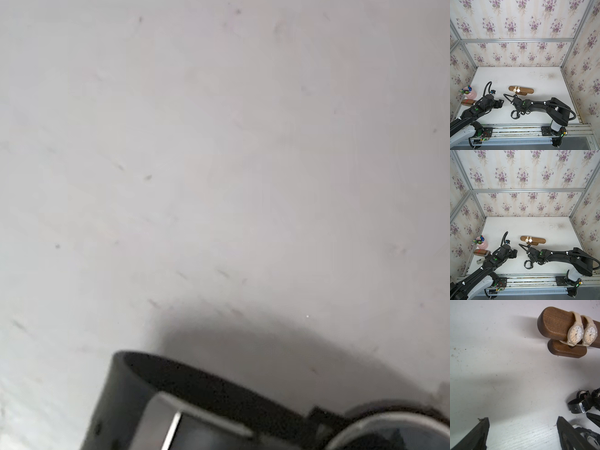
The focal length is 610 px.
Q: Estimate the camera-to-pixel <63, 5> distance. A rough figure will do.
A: 13 centimeters
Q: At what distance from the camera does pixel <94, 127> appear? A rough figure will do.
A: 13 centimeters
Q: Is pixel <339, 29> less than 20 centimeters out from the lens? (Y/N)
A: Y
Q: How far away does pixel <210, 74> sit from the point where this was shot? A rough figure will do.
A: 13 centimeters
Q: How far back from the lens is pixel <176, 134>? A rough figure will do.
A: 13 centimeters
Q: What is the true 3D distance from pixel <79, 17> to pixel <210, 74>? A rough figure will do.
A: 3 centimeters
